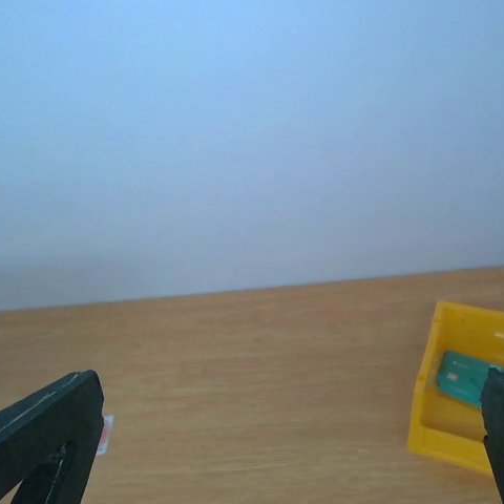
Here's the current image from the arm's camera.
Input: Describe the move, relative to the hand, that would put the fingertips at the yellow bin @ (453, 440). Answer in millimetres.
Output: right: 164 millimeters, down: 282 millimeters, forward: 219 millimeters
